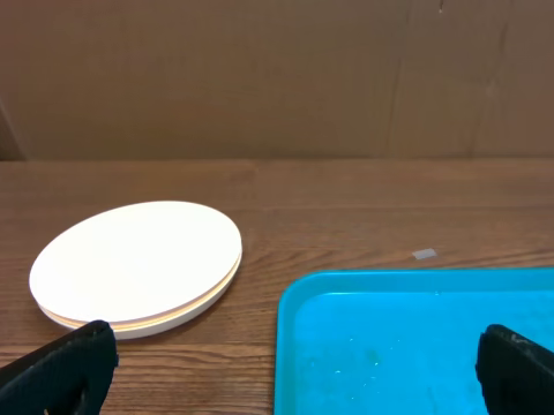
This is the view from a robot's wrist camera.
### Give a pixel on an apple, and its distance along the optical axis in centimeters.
not in view

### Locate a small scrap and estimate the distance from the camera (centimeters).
(424, 254), 39.1 cm

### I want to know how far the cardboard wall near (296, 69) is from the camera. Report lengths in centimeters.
55.3 cm

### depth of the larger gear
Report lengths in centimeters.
no larger gear visible

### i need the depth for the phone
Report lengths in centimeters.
can't see any phone

